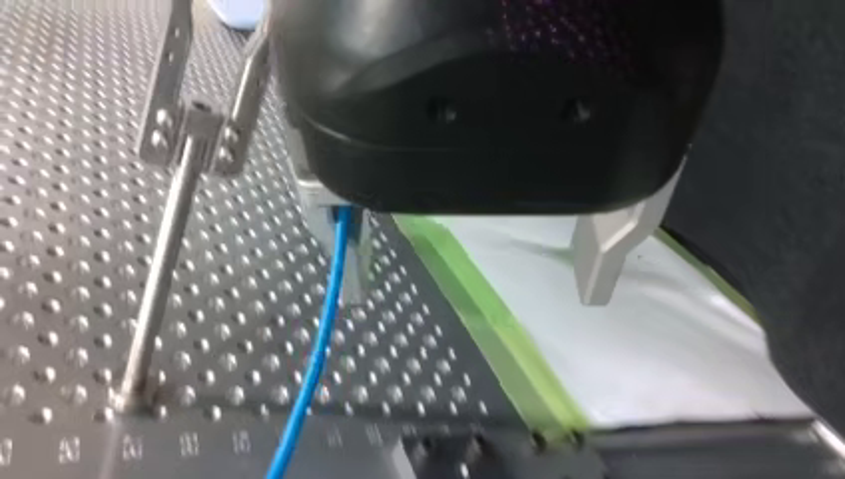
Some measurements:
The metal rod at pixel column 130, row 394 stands 0.11 meters high.
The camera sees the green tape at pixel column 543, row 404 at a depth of 0.35 meters.
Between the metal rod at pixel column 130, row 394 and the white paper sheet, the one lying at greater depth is the white paper sheet.
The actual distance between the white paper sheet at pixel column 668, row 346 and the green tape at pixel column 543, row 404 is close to 0.20 meters.
